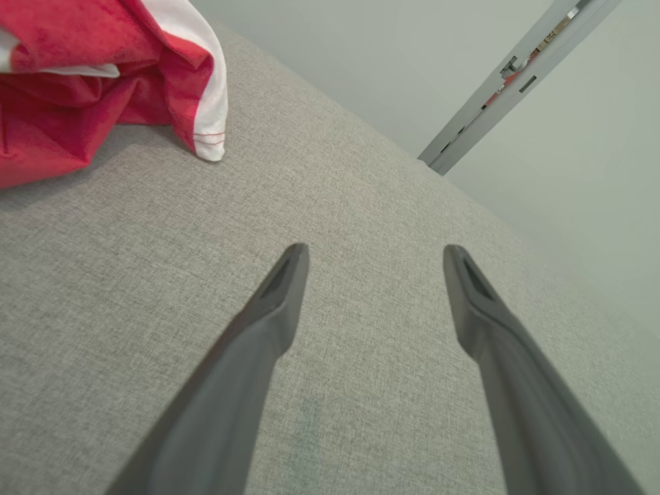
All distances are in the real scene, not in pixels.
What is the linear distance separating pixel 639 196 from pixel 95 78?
2.970 ft

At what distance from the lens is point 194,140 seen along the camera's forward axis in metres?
0.212

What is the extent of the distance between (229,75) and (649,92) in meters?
0.694

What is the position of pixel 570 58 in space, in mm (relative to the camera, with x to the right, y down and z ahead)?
(408, -324, 513)

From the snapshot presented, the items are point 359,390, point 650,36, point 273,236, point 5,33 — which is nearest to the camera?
point 5,33

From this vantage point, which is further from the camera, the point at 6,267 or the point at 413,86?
the point at 413,86

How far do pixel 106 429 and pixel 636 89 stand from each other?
0.807 meters

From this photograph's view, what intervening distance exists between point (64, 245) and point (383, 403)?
0.175 metres

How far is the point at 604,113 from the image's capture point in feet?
1.812

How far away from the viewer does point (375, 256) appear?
0.814ft

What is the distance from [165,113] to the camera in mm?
215

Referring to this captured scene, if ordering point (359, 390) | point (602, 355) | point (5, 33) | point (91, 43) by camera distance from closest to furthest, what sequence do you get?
point (5, 33) → point (91, 43) → point (359, 390) → point (602, 355)

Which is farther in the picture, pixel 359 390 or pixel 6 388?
pixel 359 390

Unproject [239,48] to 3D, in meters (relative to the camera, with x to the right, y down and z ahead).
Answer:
(-0.091, -0.201, 0.339)

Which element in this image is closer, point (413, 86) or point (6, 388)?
point (6, 388)

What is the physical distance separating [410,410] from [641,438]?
291mm

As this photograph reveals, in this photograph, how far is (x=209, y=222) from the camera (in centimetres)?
19.8

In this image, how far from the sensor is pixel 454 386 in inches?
8.49

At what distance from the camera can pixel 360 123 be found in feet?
1.257

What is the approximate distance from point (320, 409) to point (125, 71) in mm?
199

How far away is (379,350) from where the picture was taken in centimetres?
20.4

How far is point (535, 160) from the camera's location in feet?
2.107

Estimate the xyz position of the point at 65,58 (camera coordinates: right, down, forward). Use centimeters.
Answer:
(-10.0, -7.2, 13.1)
